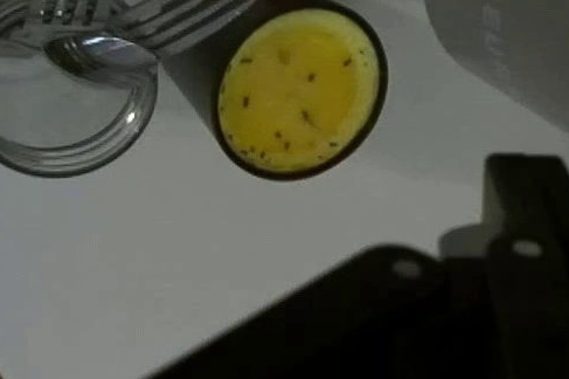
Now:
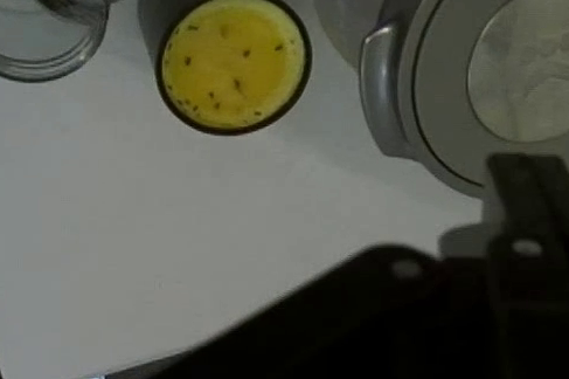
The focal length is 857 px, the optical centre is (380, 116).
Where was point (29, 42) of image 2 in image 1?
[58, 123]
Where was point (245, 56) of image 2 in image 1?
[311, 81]
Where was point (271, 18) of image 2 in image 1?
[335, 29]
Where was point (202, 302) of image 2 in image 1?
hidden
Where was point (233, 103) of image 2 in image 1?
[304, 139]
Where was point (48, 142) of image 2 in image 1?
[79, 222]
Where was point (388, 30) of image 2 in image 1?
out of view
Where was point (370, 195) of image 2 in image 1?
[440, 199]
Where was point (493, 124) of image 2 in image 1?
out of view
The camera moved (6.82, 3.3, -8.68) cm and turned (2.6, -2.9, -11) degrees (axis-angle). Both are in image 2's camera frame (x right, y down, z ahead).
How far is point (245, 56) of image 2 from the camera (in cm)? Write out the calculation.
In image 1: (311, 81)
Lens distortion: small
With the camera's turn undone = (311, 81) rotated by (-2.6, 2.9, 11) degrees = (359, 111)
Parallax in x = 359 - 245 = 114 px
Pixels from centre = 359 - 380 = -21 px
Depth = (focal length * move right - pixels from centre * move ahead) / parallax = (857 * 6.82 - (-21) * (-8.68)) / 114 = (5844.74 - 182.28) / 114 = 5662.46 / 114 = 49.7 cm
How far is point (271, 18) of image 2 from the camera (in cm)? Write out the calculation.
In image 1: (335, 29)
Lens distortion: small
With the camera's turn undone = (335, 29) rotated by (-2.6, 2.9, 11) degrees = (392, 65)
Parallax in x = 392 - 271 = 121 px
Pixels from centre = 392 - 380 = 12 px
Depth = (focal length * move right - pixels from centre * move ahead) / parallax = (857 * 6.82 - 12 * (-8.68)) / 121 = (5844.74 - (-104.16)) / 121 = 5948.9 / 121 = 49.2 cm
